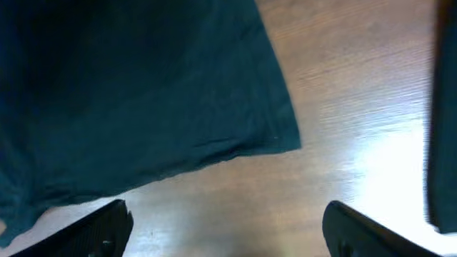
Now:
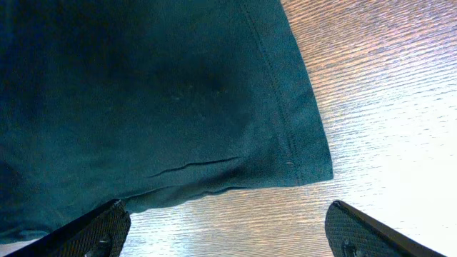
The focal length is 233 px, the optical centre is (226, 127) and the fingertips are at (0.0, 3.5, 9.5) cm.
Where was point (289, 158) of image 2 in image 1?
[275, 135]
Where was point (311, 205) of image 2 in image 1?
[290, 167]
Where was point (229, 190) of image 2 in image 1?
[236, 157]
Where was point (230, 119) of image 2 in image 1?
[239, 112]
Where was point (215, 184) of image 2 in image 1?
[227, 153]
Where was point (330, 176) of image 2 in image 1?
[300, 147]
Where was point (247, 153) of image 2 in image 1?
[249, 133]
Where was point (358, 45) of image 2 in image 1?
[314, 67]
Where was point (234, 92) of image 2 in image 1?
[242, 95]
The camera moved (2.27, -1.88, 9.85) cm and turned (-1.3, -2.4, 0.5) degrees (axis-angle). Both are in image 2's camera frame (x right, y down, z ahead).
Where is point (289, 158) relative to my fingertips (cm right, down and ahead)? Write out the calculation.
In image 1: (275, 135)
Lens distortion: small
Corrected for the turn = (275, 135) rotated by (1.3, 2.4, -0.5) degrees = (285, 129)
Disparity in y = 129 - 158 = -29 px
Pixels from centre = 129 - 127 = 2 px
Depth = (focal length * move down - pixels from centre * move ahead) / disparity = (233 * (-1.88) - 2 * 9.85) / (-29) = (-438.04 - 19.7) / (-29) = -457.74 / (-29) = 15.8 cm
Right of the camera = (x - centre x) * depth / focal length = (289 - 226) * 15.8 / 233 = 4.3 cm
Down from the camera = (y - centre y) * depth / focal length = (158 - 127) * 15.8 / 233 = 2.1 cm
From the fingertips = (right, down, depth) - fingertips = (4.3, 2.1, 15.8) - (0.0, 3.5, 9.5) = (4.3, -1.4, 6.3) cm
Is that point where the fingertips would close? no
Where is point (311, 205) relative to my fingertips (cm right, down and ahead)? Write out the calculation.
In image 1: (290, 167)
Lens distortion: small
Corrected for the turn = (290, 167) rotated by (1.3, 2.4, -0.5) degrees = (301, 161)
Disparity in y = 161 - 205 = -44 px
Pixels from centre = 161 - 127 = 34 px
Depth = (focal length * move down - pixels from centre * move ahead) / disparity = (233 * (-1.88) - 34 * 9.85) / (-44) = (-438.04 - 334.9) / (-44) = -772.94 / (-44) = 17.6 cm
Right of the camera = (x - centre x) * depth / focal length = (311 - 226) * 17.6 / 233 = 6.4 cm
Down from the camera = (y - centre y) * depth / focal length = (205 - 127) * 17.6 / 233 = 5.9 cm
From the fingertips = (right, down, depth) - fingertips = (6.4, 5.9, 17.6) - (0.0, 3.5, 9.5) = (6.4, 2.4, 8.1) cm
Is that point where the fingertips would close? no
